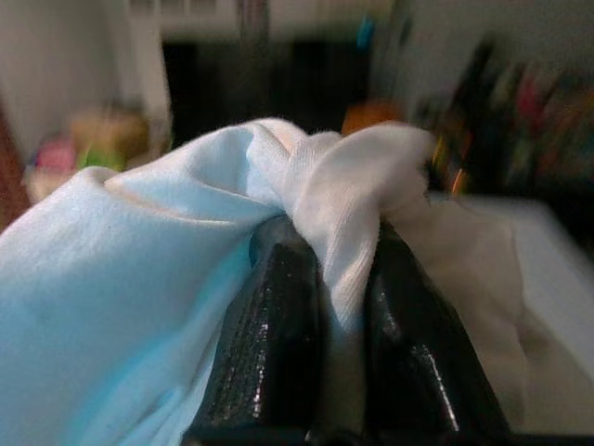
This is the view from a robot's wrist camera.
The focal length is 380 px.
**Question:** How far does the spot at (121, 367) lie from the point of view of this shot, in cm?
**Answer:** 8.5 cm

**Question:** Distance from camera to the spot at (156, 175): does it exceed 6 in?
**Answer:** Nope

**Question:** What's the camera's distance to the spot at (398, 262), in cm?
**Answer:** 6.5 cm

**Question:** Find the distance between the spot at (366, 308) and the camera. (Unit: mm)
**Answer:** 64 mm

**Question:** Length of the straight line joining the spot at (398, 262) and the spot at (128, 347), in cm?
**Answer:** 6.3 cm

